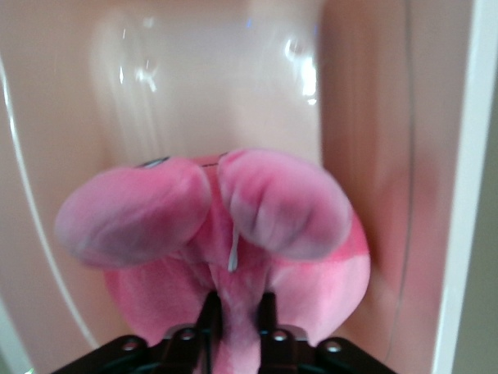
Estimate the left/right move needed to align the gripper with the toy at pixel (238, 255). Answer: Roughly 2 millimetres to the left.
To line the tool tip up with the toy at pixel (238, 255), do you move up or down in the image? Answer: Needs to go up.
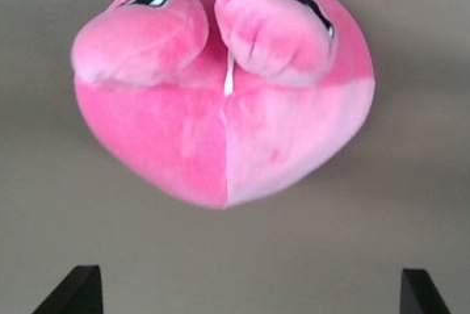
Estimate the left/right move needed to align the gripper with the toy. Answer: Roughly 22 millimetres to the left.
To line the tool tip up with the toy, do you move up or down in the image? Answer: Needs to go up.
